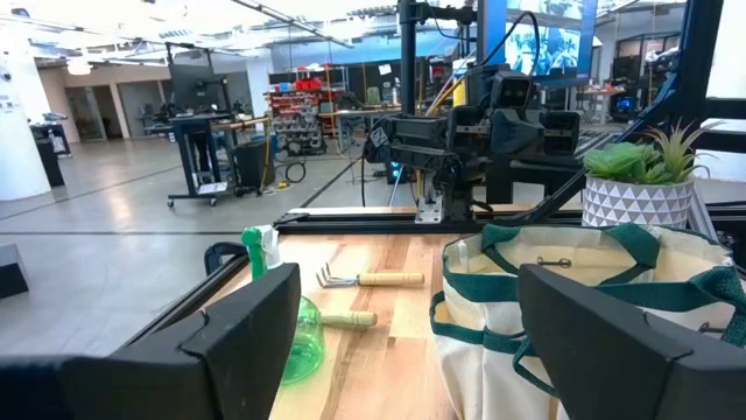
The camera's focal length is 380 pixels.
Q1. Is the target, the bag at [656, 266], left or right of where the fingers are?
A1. right

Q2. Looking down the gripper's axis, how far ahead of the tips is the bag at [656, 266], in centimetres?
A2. about 18.1 centimetres

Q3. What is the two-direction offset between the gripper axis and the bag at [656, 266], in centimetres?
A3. 22.2 centimetres to the right, 9.2 centimetres down

